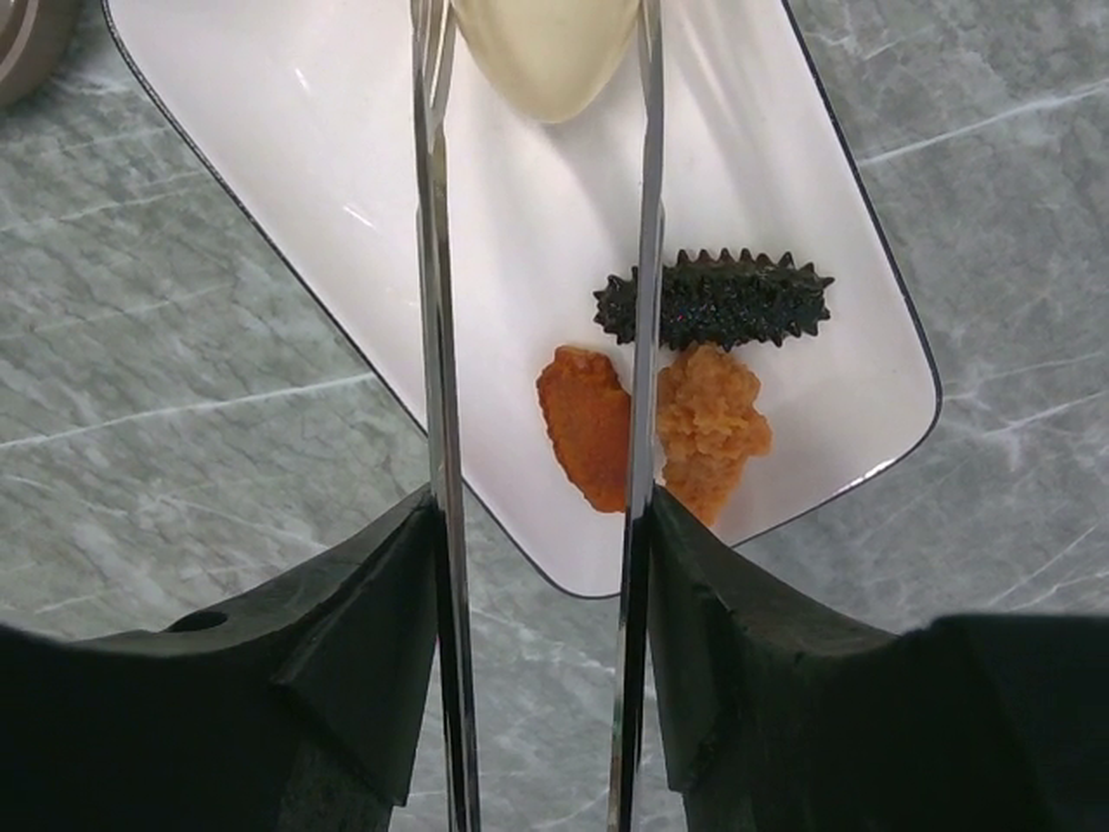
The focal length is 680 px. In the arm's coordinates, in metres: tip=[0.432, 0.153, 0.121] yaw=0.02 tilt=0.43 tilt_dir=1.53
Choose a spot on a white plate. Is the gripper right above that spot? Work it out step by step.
White plate: at (286, 91)
Where the gripper would land: (547, 348)
Error right in the picture ≈ -0.074 m
Error up in the picture ≈ 0.082 m
Picture right, in the arm's axes = (cos(yaw), sin(yaw)) = (cos(0.02), sin(0.02)) = (1.000, 0.020)
Picture up, in the arm's axes = (-sin(yaw), cos(yaw)) = (-0.020, 1.000)
Move = error right × picture right + error up × picture up = -0.074 × (1.000, 0.020) + 0.082 × (-0.020, 1.000) = (-0.076, 0.081) m
Target = tip + move = (0.432, 0.153) + (-0.076, 0.081) = (0.356, 0.234) m
Length of the move = √((-0.076)² + 0.081²) = 0.111 m
Lined up (within 0.02 m)? 0.111 ≥ 0.02, so no
